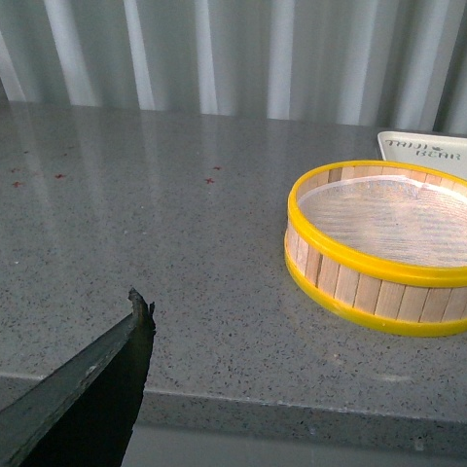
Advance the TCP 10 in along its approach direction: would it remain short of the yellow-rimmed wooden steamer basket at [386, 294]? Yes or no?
no
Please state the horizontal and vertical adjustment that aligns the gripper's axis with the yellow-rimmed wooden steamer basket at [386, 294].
right: 3.1 in, down: 4.7 in
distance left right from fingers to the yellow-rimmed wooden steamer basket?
right: 3.1 in
